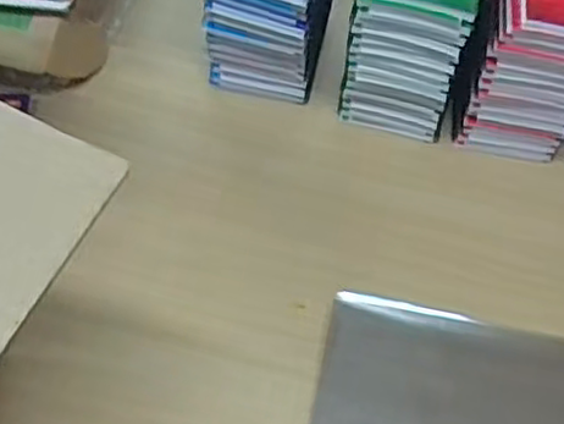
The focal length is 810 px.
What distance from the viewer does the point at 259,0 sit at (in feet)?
2.196

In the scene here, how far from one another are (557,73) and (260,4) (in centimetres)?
25.4

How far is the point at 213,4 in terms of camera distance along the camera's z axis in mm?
690

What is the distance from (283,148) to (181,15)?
208 millimetres

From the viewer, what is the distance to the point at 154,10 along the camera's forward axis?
0.866 m

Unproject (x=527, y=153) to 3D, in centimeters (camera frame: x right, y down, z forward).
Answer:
(23.4, -5.5, 75.6)

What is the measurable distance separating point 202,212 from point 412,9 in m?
0.244

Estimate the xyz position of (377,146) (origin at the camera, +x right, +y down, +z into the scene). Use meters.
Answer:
(0.095, -0.065, 0.797)

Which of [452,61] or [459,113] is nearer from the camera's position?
[452,61]

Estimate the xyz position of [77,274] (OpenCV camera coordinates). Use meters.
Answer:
(-0.154, 0.046, 0.624)

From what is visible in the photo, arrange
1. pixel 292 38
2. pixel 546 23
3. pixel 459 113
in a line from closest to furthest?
1. pixel 546 23
2. pixel 292 38
3. pixel 459 113

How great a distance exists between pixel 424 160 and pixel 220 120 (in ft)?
0.681

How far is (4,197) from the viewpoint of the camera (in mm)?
360

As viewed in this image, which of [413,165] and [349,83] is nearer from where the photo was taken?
[349,83]

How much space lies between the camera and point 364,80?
2.301 feet

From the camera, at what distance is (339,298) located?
65.4cm

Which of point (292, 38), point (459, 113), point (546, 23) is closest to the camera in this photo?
point (546, 23)

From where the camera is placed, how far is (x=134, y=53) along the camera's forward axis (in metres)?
0.824

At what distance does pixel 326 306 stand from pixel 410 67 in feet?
0.696

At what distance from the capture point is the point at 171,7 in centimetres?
87.2

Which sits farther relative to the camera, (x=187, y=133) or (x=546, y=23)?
(x=187, y=133)

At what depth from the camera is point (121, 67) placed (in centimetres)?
80.8

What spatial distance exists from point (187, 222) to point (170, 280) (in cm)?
5.9
